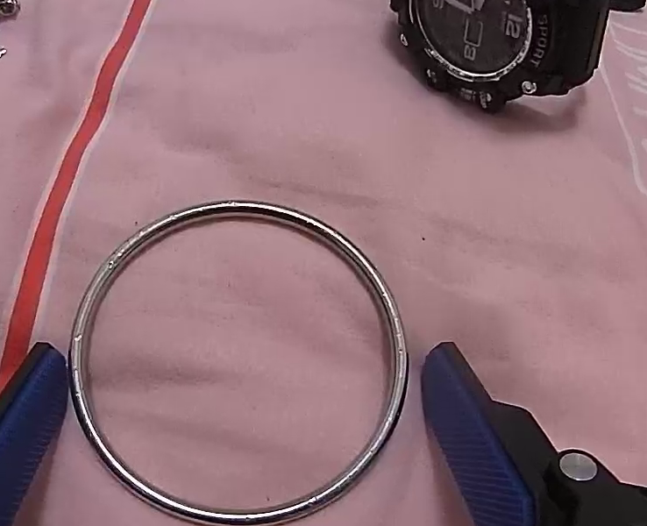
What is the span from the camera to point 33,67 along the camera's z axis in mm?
134

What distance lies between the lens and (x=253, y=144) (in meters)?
0.132

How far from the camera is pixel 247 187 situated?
0.126 m

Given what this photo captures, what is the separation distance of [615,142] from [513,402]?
0.302 feet

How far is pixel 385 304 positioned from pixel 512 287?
0.107ft

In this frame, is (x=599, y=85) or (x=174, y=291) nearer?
(x=174, y=291)

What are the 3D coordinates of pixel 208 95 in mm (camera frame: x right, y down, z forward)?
(-30, -45, 137)

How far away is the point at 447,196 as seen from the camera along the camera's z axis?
0.132 m

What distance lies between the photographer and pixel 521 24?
4.88 inches

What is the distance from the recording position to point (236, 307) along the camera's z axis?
11.3 centimetres

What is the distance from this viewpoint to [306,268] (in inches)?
4.68

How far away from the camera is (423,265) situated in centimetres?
12.3

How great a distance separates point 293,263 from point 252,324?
1.7 centimetres

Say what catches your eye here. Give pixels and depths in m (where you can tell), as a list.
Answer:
- black sport watch (503, 13): 0.126 m
- silver bangle (240, 361)

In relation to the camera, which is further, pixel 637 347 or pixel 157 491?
pixel 637 347

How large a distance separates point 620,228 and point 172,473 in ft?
0.425

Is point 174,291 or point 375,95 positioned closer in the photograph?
point 174,291

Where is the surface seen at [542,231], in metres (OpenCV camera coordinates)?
(0.057, -0.007, 0.132)
